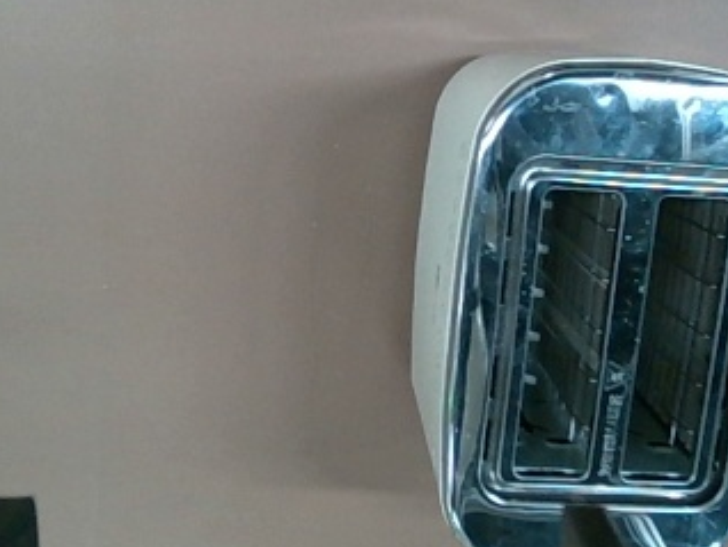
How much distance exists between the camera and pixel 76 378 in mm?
595

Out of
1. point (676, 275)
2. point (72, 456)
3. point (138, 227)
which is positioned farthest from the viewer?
point (72, 456)

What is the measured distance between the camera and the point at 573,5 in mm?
544

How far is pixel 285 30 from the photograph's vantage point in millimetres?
540

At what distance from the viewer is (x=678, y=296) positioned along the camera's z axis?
1.458 ft

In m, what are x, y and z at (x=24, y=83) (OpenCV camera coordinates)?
(-0.211, -0.118, 0.541)

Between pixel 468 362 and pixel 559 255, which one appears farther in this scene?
pixel 559 255

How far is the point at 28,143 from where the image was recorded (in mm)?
551

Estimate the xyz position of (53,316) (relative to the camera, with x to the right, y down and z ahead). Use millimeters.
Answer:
(-203, 28, 583)

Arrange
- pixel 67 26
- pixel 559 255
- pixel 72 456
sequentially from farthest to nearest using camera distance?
pixel 72 456 > pixel 67 26 > pixel 559 255

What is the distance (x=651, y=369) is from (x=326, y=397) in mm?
225

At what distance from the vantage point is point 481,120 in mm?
392

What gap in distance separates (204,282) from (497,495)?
0.245 m

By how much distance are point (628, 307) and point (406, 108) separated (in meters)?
0.214

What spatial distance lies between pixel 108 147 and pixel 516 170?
11.20 inches

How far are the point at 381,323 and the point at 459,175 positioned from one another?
19.9cm

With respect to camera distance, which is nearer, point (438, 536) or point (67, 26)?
point (67, 26)

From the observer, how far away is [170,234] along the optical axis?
1.875 feet

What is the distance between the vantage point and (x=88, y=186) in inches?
22.07

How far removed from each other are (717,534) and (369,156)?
290 mm

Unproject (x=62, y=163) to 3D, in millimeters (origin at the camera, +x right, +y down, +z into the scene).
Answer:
(-190, -70, 556)

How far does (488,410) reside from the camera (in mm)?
424
